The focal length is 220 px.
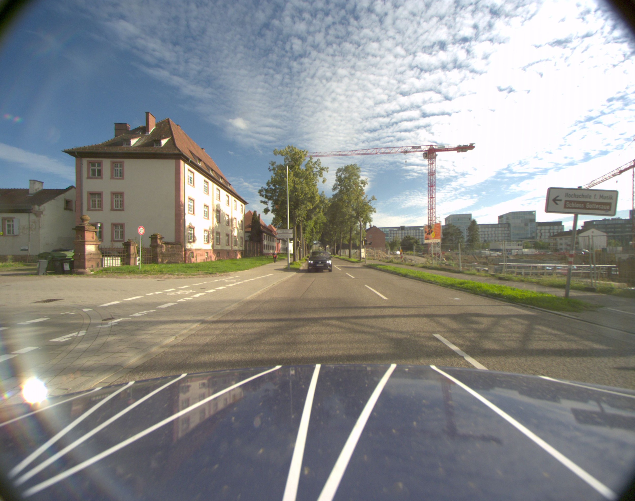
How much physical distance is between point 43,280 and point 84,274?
157 centimetres

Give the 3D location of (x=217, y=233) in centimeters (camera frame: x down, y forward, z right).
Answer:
(-286, 3266, -1490)

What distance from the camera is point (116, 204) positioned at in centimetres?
2391

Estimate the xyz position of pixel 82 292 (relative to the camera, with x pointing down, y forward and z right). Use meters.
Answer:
(1.54, 8.57, -9.07)

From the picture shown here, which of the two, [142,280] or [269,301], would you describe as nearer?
[269,301]

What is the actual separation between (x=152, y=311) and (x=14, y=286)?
33.0ft

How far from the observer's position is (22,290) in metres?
9.07

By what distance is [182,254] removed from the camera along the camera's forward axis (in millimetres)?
23459

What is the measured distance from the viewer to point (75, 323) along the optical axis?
5183mm

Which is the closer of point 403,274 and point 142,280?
point 142,280

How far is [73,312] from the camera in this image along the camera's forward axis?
6046 millimetres

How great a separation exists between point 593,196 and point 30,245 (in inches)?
1632

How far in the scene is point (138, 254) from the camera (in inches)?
730

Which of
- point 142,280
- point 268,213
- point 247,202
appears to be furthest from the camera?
point 247,202

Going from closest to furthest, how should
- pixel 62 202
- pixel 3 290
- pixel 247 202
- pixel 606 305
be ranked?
pixel 606 305 → pixel 3 290 → pixel 62 202 → pixel 247 202

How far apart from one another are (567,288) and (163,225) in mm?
30319

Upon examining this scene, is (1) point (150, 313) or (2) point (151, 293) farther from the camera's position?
(2) point (151, 293)

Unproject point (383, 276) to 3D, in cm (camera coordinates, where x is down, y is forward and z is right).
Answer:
(162, 1513, 442)

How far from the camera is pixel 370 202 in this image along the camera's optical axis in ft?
102

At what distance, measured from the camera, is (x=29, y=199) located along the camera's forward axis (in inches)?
981

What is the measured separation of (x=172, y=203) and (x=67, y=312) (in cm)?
2071

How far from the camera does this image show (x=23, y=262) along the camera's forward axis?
23193 millimetres

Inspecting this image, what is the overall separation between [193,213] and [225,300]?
2332 cm
